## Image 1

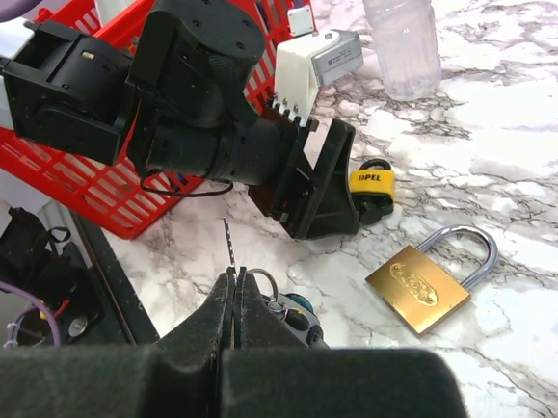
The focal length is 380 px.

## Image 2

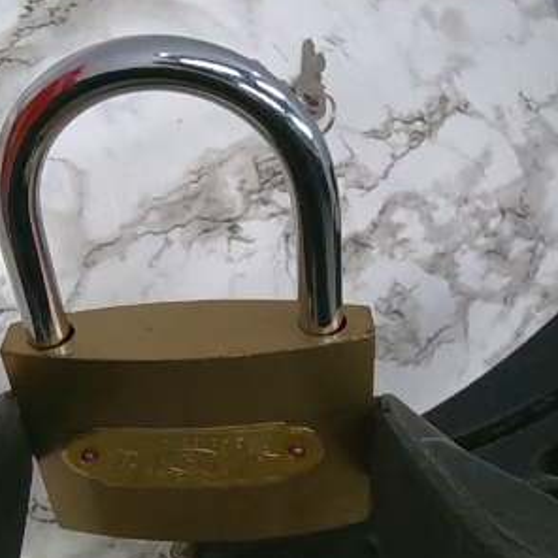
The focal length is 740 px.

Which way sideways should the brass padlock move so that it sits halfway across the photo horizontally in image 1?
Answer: left
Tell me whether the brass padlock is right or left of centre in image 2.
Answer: left
